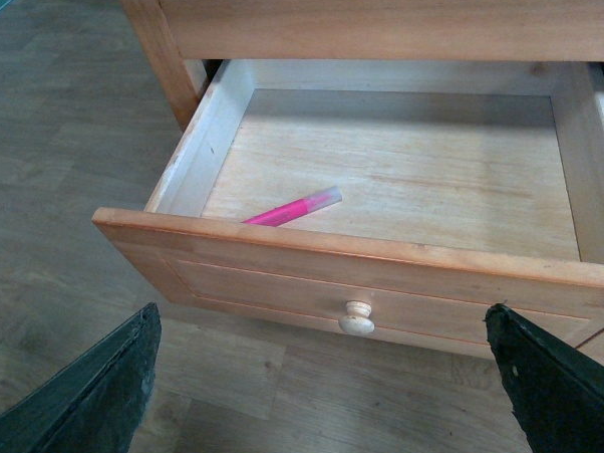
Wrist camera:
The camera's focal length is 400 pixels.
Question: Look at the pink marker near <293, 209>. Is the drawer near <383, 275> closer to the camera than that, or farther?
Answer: closer

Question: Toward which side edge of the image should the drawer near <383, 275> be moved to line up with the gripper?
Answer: left

